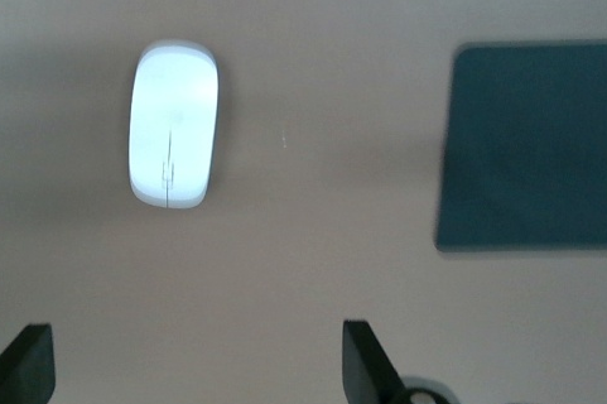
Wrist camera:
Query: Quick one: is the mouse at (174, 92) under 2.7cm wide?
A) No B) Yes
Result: A) No
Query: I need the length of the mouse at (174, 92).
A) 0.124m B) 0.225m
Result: A) 0.124m
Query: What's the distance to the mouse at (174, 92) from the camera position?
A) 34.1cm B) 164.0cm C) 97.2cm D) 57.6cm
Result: A) 34.1cm
